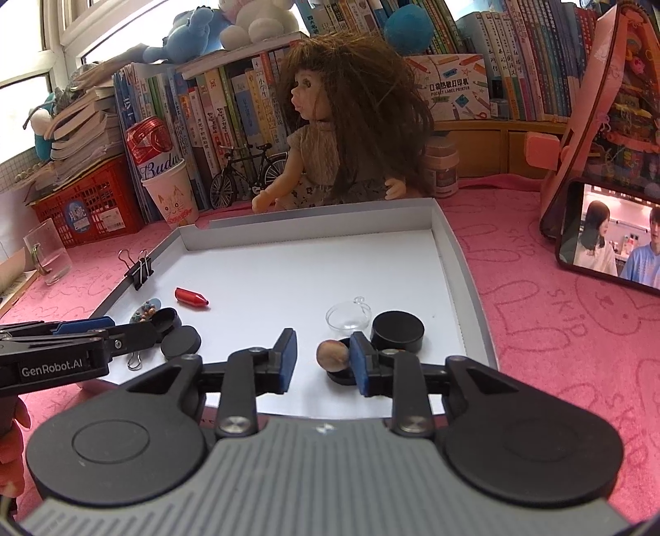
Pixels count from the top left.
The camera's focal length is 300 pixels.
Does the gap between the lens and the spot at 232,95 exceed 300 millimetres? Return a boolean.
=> true
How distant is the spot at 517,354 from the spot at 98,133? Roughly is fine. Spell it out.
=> six hundred forty-three millimetres
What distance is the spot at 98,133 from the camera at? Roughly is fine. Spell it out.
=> three hundred ninety-nine millimetres
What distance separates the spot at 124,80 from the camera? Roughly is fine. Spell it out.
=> three hundred seventy millimetres
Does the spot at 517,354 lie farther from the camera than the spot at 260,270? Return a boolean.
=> false
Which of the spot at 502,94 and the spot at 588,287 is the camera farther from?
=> the spot at 502,94
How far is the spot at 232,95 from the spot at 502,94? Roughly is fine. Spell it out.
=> four hundred fifteen millimetres
